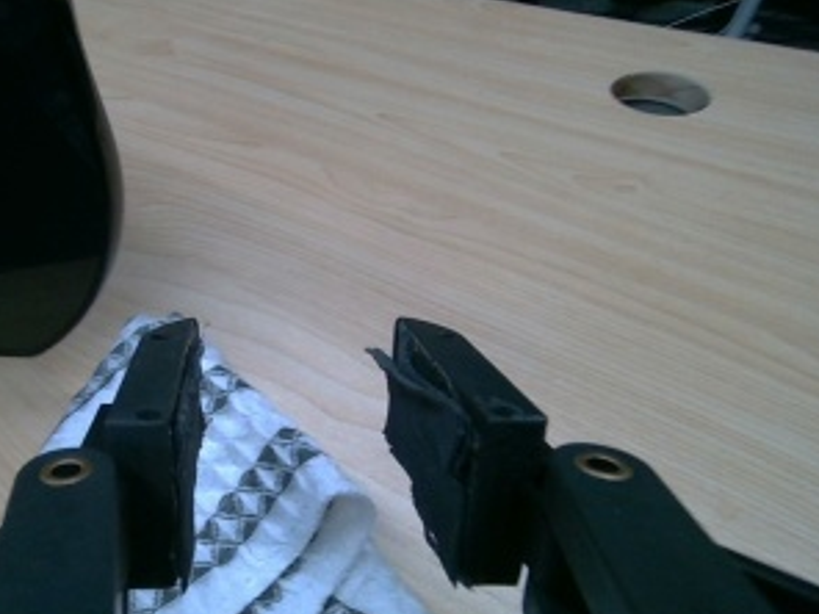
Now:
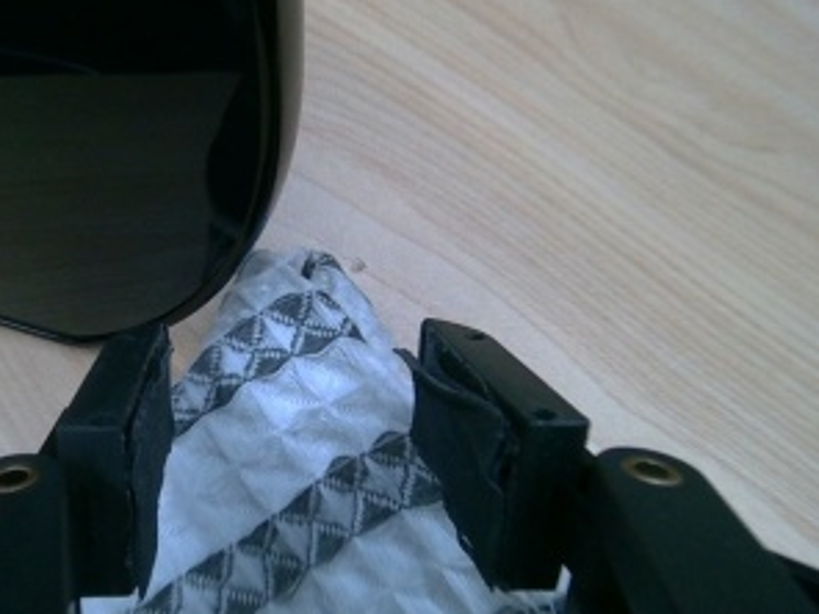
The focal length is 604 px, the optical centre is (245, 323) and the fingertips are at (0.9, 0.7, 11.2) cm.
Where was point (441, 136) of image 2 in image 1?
[253, 245]
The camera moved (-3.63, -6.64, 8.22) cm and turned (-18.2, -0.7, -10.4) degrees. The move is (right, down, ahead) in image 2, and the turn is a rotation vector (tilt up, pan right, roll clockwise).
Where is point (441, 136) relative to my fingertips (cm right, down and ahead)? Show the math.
Same point in image 1: (253, 245)
Lens distortion: small
With the camera's turn undone = (253, 245) rotated by (18.2, 0.7, 10.4) degrees = (296, 39)
Disparity in x = 296 - 441 = -145 px
Pixels from centre = 296 - 245 = 51 px
Depth = (focal length × move right - pixels from centre × move ahead) / disparity = (604 × (-3.63) - 51 × 8.22) / (-145) = (-2192.52 - 419.22) / (-145) = -2611.74 / (-145) = 18.0 cm
Right of the camera = (x - centre x) × depth / focal length = (441 - 245) × 18.0 / 604 = 5.8 cm
Down from the camera = (y - centre y) × depth / focal length = (136 - 323) × 18.0 / 604 = -5.6 cm
Offset = (right, down, depth) - fingertips = (5.8, -5.6, 18.0) - (0.9, 0.7, 11.2) = (4.9, -6.3, 6.8) cm
Between the fingers? no
